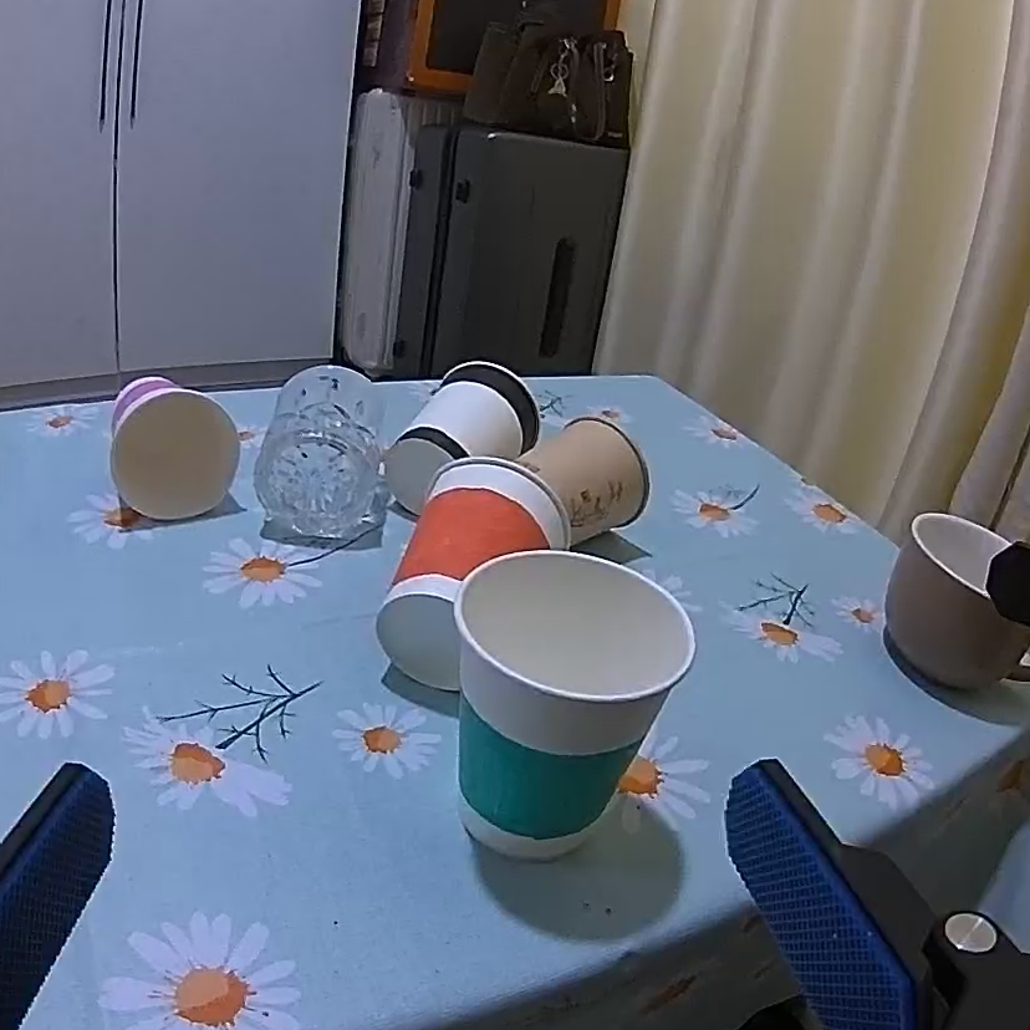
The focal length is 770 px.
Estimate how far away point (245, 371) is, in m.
1.716
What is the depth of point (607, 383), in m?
0.704
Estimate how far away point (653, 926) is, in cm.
23.7
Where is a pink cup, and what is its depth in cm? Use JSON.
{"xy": [171, 462], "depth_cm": 41.0}
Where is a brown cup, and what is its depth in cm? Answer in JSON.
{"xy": [591, 487], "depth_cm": 40.8}
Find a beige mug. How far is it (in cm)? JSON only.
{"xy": [963, 605], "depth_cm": 32.5}
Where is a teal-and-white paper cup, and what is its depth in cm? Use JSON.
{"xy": [562, 712], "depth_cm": 20.8}
